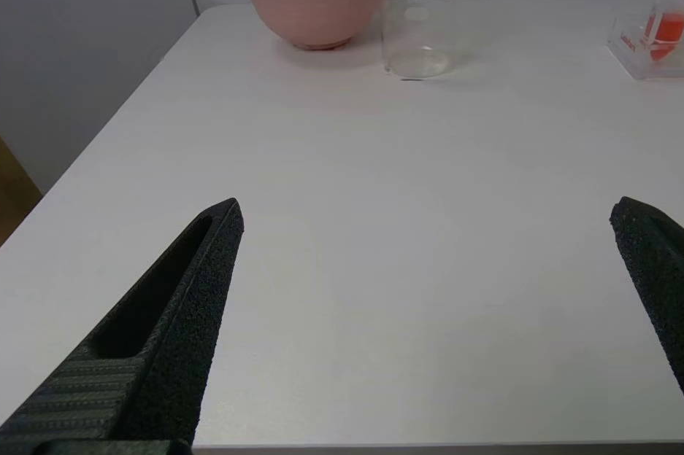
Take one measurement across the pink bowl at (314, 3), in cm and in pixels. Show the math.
Physical size ~ 12.3 cm
Edge pixels: (256, 8), (377, 8)
Apparent size = 377 - 256 = 121 px
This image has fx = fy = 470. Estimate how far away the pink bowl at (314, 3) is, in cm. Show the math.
Depth = focal length * physical size / apparent size = 470 * 12.3 / 121 = 47.8 cm
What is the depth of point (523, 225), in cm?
30.8
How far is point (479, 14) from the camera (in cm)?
55.0
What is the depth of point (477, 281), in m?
0.277
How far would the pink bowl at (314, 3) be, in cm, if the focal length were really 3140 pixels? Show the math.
Depth = focal length * physical size / apparent size = 3140 * 12.3 / 121 = 319.2 cm
